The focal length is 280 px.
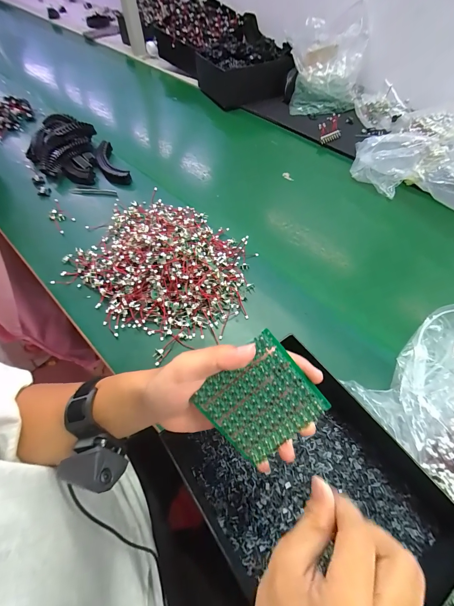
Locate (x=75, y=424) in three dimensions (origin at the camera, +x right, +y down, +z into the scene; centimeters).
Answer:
(-13.9, 11.1, 25.9)

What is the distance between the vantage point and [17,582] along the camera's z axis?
0.737 ft

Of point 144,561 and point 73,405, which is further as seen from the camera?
point 144,561

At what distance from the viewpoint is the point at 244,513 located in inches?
11.28

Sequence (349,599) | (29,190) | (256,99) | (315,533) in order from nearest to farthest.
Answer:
(349,599) → (315,533) → (29,190) → (256,99)

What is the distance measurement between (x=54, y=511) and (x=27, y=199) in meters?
0.591

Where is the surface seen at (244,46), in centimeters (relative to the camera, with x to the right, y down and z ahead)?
(4.8, -73.8, 78.9)

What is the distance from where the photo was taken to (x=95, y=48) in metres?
1.106

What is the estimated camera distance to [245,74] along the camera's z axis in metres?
0.765

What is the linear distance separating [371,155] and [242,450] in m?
0.628

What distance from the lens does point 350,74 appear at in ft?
2.541

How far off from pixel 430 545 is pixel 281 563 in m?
0.193

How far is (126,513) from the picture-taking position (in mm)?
441

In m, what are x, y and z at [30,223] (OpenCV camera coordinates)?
(-0.399, -0.161, 0.561)

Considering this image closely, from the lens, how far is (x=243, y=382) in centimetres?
22.6

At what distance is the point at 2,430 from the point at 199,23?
4.017 ft

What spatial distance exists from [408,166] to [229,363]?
0.630 m

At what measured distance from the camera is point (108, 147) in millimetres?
639

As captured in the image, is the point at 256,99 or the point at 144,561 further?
the point at 256,99

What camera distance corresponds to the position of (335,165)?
30.25 inches

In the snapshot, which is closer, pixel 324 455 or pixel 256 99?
pixel 324 455

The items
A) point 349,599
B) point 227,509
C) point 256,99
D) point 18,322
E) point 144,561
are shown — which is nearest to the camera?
point 349,599

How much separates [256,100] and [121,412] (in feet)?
3.102
